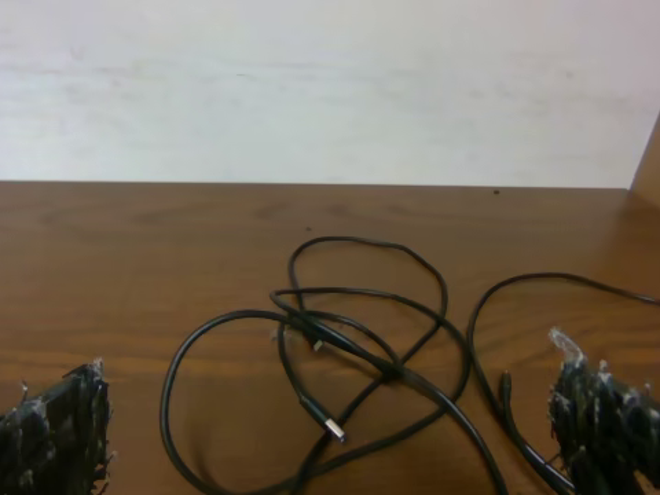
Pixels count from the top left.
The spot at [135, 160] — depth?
Depth: 56.6 cm.
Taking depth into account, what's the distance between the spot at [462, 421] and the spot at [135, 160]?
I get 49.0 cm.
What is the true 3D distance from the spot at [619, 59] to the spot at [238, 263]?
Somewhere around 55.1 cm.
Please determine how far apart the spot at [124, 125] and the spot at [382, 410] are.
Just about 46.0 cm.
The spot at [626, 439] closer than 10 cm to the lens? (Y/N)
Y
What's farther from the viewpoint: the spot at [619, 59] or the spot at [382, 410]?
The spot at [619, 59] sits farther back.
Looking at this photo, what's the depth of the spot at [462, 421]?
I'd say 28.8 cm.
